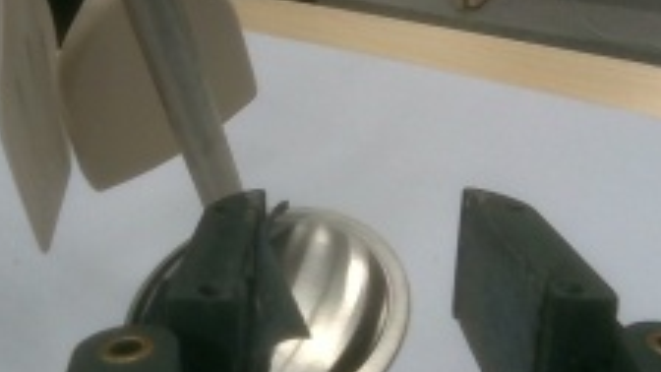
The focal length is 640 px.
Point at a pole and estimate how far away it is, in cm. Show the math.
Location: (154, 33)
Endpoints: (130, 27), (185, 6)
Apparent size = √((185 - 130)² + (27 - 6)²) = 59 px
Actual size ≈ 2.0 cm
Depth = focal length × actual size / apparent size = 640 × 2.0 / 59 = 21.7 cm
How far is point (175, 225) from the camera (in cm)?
39.1
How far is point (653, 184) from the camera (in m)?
0.34
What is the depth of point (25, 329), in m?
0.35
